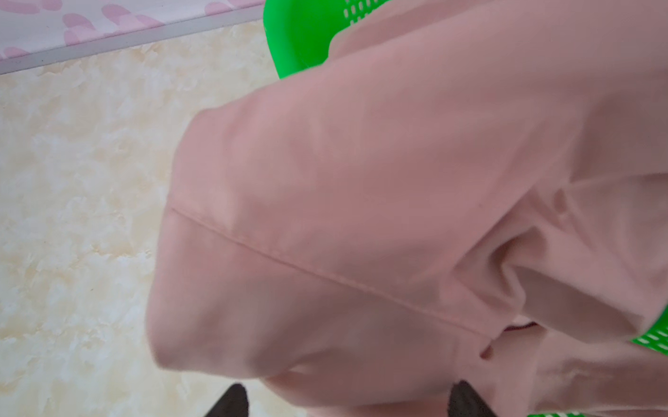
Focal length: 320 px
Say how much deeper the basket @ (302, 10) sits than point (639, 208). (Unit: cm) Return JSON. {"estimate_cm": 14.9}
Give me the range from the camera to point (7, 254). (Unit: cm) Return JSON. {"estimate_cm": 36.5}
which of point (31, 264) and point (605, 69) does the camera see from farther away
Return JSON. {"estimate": "point (31, 264)"}
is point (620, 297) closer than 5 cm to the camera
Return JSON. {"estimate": false}
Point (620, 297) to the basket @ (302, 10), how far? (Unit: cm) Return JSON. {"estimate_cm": 26.0}
